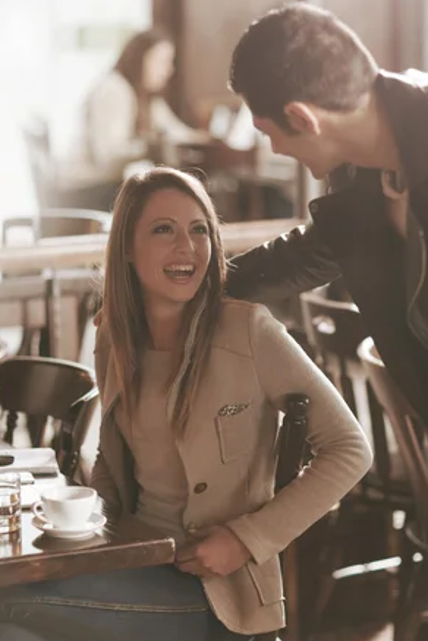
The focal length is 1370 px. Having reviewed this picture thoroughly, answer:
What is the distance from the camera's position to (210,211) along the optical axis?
2.32 meters

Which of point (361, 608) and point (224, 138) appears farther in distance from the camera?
point (224, 138)

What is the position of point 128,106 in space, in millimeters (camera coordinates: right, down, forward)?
(-502, -1257, 8043)

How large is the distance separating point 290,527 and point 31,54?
28.1ft

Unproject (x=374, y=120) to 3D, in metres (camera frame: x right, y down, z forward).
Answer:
(0.24, -0.30, 2.06)

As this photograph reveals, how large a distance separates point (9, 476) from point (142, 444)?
296 millimetres

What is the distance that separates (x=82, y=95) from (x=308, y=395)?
8277 mm

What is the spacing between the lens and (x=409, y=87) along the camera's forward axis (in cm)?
204

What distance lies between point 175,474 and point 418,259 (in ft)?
1.78

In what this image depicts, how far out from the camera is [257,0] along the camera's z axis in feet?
33.4

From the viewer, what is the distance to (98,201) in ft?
25.8

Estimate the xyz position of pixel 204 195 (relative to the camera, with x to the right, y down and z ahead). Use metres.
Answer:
(-0.02, -0.21, 2.34)

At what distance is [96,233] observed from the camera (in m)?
4.79

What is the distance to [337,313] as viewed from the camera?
3276mm

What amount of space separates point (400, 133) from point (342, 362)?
53.6 inches

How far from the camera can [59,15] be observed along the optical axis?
10.3 m

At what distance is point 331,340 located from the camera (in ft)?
10.9

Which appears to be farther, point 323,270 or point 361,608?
point 361,608

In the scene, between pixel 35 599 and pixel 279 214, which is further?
pixel 279 214

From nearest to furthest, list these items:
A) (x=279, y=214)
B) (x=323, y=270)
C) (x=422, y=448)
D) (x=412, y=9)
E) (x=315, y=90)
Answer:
(x=315, y=90)
(x=323, y=270)
(x=422, y=448)
(x=279, y=214)
(x=412, y=9)

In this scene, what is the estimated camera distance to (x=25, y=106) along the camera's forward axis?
1016 cm

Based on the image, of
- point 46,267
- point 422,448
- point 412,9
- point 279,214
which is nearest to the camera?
point 422,448

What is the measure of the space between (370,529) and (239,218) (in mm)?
4987
